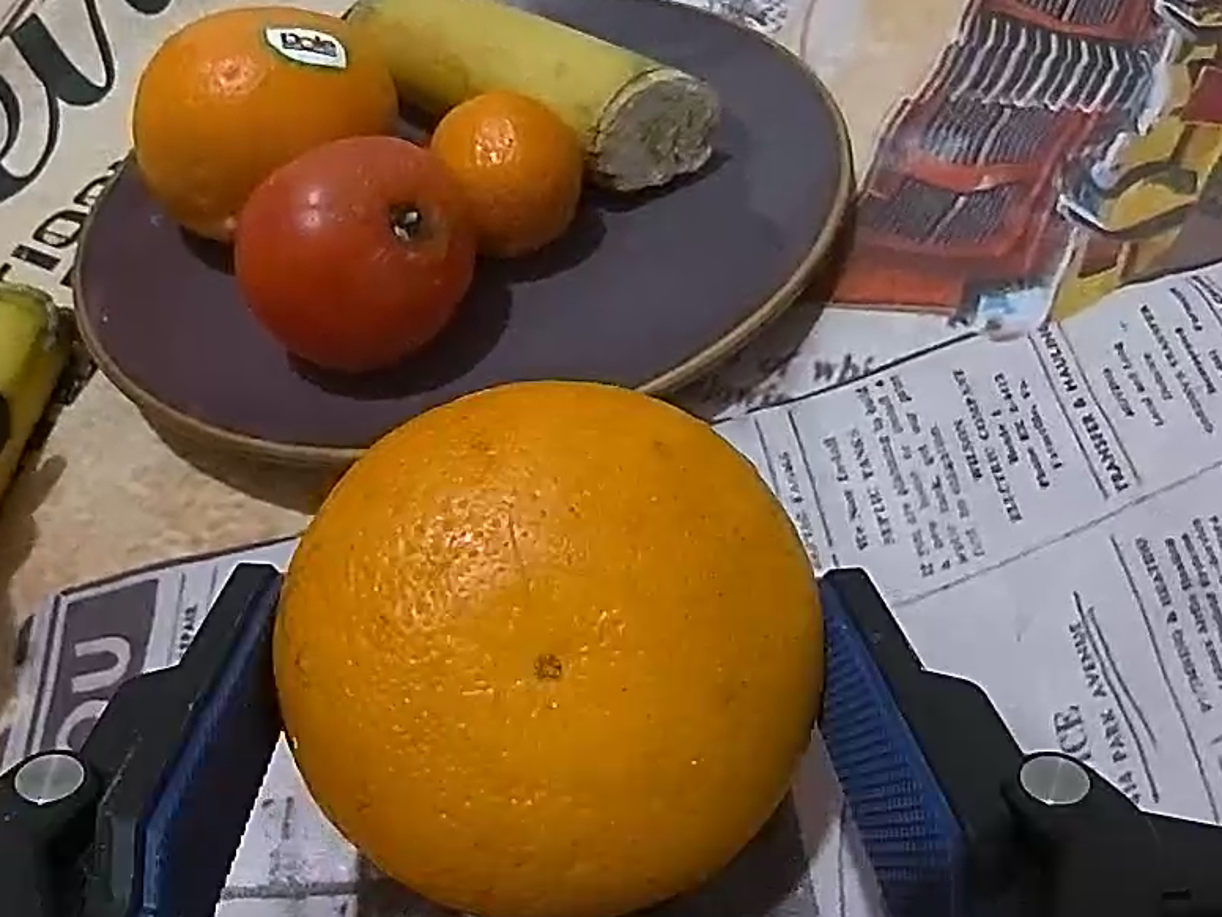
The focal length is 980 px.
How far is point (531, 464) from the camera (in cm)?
10.2
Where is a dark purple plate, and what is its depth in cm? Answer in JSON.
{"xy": [715, 252], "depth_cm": 20.8}
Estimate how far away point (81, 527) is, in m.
0.197
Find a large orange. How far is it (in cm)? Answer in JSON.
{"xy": [550, 654], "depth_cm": 9.0}
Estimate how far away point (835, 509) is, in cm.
16.8
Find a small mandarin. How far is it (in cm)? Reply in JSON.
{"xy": [511, 169], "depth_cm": 20.5}
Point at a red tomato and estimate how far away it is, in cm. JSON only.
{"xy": [356, 256], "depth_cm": 17.8}
